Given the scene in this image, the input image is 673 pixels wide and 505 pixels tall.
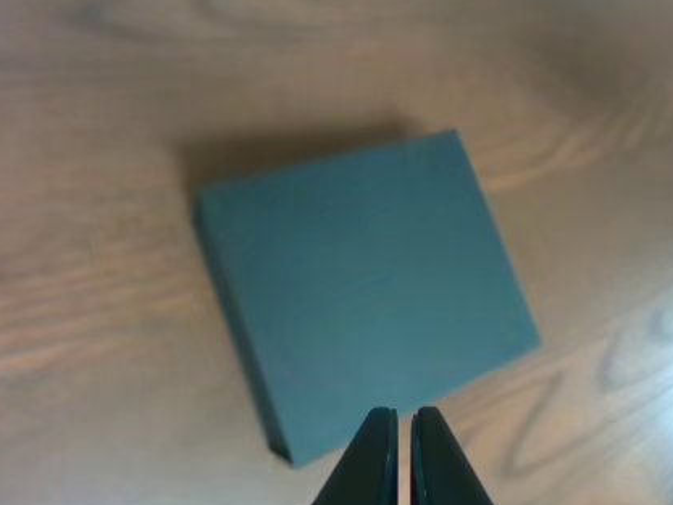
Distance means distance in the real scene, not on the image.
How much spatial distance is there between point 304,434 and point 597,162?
0.443m

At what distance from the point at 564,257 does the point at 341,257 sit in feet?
0.908

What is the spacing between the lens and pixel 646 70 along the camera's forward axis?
61.7 cm

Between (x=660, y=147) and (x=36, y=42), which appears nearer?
(x=36, y=42)

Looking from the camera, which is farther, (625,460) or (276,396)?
(625,460)

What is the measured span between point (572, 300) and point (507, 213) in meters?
0.109

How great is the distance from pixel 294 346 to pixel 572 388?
297 mm

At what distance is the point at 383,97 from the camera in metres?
0.492

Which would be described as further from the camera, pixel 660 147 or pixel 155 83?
pixel 660 147

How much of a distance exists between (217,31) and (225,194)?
0.193 meters

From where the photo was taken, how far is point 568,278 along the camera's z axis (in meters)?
0.505

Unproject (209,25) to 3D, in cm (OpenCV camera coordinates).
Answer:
(-10.6, -19.3, 45.8)

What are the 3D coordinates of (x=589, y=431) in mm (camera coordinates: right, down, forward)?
(239, 170, 469)

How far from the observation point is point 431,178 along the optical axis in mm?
385

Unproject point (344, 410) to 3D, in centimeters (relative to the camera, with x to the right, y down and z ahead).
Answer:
(0.6, 9.8, 32.8)

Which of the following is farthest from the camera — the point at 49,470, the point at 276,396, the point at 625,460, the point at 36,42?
the point at 625,460

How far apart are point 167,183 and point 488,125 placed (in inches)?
12.26

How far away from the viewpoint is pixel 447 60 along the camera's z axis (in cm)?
52.6

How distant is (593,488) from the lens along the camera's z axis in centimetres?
45.5

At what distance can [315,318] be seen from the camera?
1.103ft

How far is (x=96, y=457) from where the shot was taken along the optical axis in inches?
14.18

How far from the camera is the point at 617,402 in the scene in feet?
1.592

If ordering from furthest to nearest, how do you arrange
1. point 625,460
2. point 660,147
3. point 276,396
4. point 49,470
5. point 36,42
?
point 660,147 > point 625,460 > point 36,42 > point 49,470 > point 276,396
